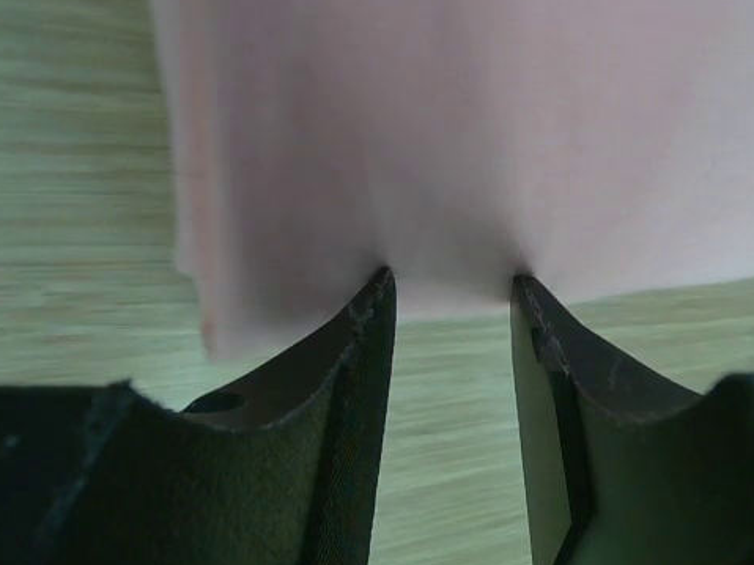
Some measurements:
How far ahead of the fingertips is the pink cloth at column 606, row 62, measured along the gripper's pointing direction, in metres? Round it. 0.04 metres
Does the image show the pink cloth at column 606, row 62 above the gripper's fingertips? yes
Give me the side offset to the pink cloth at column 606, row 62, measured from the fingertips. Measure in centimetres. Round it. 4 centimetres right
